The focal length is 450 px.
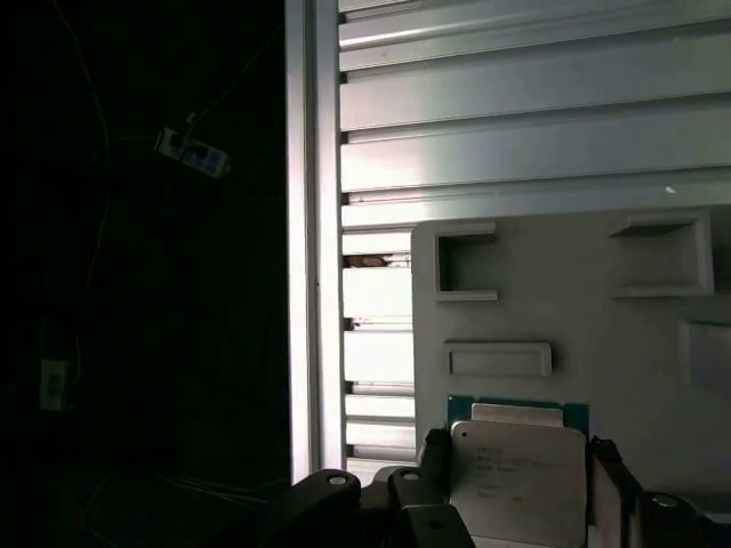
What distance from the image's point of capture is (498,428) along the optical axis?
0.149m

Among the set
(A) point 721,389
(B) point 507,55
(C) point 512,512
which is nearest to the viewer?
(C) point 512,512

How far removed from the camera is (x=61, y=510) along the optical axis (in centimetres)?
131.0

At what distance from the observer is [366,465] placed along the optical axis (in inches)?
11.11

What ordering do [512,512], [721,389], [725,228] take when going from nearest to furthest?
[512,512], [721,389], [725,228]

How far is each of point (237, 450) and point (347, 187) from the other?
1.056m

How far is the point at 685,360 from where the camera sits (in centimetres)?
23.3

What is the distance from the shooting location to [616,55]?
0.253 metres

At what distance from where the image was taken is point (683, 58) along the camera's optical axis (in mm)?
244

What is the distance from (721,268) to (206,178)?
118.2 centimetres

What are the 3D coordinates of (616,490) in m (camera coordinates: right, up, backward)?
(0.068, -0.056, -0.120)

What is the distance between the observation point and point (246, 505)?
3.816 ft

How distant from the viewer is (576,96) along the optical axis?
0.844 ft

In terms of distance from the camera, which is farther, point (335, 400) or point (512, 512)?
point (335, 400)

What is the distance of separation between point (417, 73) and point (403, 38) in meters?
0.025

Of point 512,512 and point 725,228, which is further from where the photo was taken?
point 725,228

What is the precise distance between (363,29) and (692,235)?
0.224 m

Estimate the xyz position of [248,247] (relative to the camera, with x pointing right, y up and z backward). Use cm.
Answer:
(-29.7, 9.2, -117.1)

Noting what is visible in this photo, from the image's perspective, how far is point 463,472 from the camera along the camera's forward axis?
15.1 centimetres

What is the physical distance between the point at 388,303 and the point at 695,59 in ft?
0.705

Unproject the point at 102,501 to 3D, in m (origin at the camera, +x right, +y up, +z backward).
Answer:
(-0.744, -0.624, -1.274)

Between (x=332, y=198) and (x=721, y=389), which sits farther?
(x=332, y=198)

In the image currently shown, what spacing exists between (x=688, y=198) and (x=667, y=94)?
59mm
